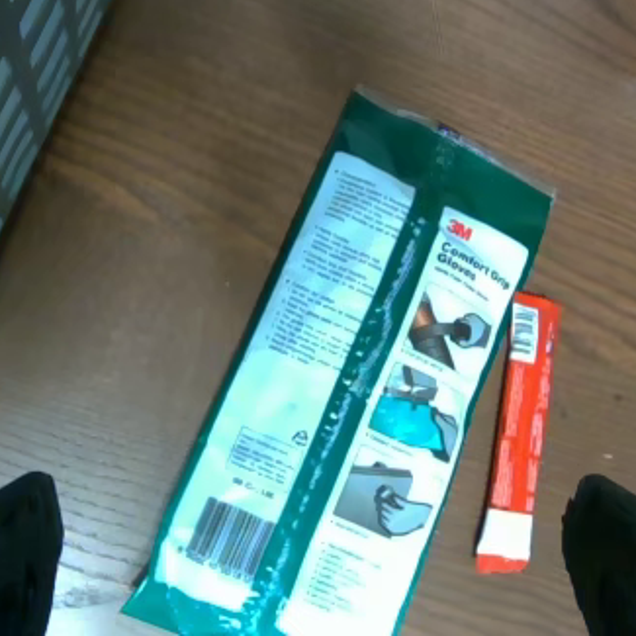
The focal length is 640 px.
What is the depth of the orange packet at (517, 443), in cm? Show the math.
Physical size: about 15.6 cm
Opposite edges: (501, 573), (536, 297)
Size in the image = sqrt((536 - 501)^2 + (573 - 297)^2) = 278 px
Depth = focal length * physical size / size in the image = 640 * 15.6 / 278 = 35.9 cm
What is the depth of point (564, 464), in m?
0.371
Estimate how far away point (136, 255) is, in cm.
33.5
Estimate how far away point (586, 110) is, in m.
0.404
